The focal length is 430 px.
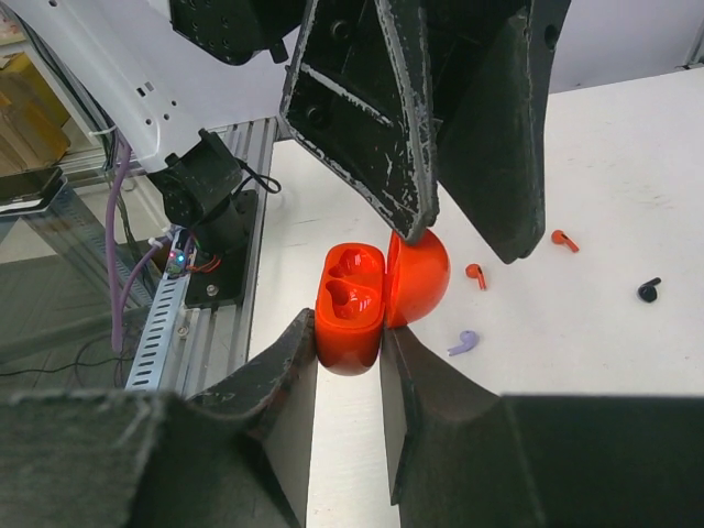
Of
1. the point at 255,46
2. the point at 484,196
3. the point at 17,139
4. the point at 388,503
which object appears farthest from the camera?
the point at 17,139

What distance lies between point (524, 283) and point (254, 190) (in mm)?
381

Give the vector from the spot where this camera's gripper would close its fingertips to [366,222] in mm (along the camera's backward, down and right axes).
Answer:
(-390, -73, 18)

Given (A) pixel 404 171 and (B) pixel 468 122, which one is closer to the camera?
(A) pixel 404 171

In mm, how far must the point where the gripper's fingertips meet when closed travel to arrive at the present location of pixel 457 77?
102

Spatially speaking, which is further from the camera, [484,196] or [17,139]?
[17,139]

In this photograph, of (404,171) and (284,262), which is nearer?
(404,171)

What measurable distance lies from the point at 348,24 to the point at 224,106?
2.201ft

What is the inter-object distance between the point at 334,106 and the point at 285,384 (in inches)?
4.23

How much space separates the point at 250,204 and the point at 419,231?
508mm

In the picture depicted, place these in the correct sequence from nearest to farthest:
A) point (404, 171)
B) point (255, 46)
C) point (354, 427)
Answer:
1. point (404, 171)
2. point (255, 46)
3. point (354, 427)

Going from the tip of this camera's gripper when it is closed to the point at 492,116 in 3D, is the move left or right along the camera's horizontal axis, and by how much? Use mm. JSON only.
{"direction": "right", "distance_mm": 51}

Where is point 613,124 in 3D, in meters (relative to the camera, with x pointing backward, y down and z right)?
(-0.589, -0.198, 0.361)

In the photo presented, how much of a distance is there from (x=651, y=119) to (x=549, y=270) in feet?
1.065

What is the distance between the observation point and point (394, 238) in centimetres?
13.4

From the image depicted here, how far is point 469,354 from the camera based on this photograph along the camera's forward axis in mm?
398

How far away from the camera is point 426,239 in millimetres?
129

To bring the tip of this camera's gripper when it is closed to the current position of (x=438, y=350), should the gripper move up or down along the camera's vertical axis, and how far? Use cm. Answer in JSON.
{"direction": "down", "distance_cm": 6.1}

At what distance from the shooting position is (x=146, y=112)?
40.1cm

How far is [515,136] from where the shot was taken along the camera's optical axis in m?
0.143

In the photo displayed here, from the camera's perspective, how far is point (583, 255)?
17.72 inches

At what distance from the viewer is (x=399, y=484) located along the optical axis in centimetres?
8.6

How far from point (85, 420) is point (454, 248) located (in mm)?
475

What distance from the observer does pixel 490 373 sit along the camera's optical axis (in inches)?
15.06

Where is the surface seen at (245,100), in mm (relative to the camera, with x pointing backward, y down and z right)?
(-737, -288, -187)

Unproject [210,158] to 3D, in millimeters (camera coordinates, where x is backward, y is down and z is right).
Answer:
(-452, -114, -152)

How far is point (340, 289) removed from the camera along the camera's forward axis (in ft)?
0.442
